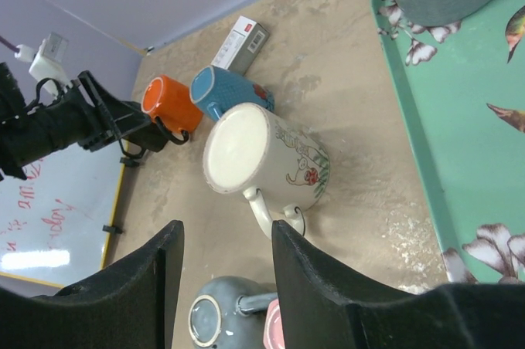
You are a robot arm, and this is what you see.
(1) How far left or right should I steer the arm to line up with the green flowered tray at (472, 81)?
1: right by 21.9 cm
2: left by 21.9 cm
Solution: 1
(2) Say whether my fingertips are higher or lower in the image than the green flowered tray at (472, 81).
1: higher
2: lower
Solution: 2
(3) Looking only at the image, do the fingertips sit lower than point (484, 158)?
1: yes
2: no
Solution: 1
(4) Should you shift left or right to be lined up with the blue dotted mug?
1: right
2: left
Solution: 2
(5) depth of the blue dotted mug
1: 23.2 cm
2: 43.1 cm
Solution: 2
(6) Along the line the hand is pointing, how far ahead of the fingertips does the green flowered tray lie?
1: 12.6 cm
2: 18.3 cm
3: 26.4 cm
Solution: 2
